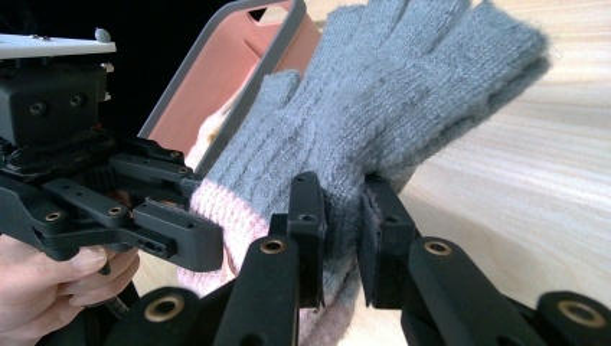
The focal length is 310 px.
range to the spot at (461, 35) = 8.8 centimetres
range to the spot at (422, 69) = 9.2 centimetres
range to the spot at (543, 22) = 23.1 centimetres
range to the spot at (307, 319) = 9.0 centimetres
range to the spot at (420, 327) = 6.5 centimetres
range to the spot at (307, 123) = 12.6 centimetres
